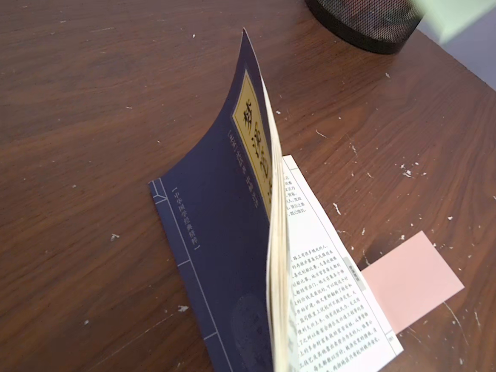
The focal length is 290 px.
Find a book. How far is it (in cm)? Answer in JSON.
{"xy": [273, 249], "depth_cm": 9.6}
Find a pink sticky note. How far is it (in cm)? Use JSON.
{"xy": [412, 279], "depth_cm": 24.9}
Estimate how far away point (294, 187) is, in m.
0.258
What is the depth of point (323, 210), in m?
0.256
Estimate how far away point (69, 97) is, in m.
0.229
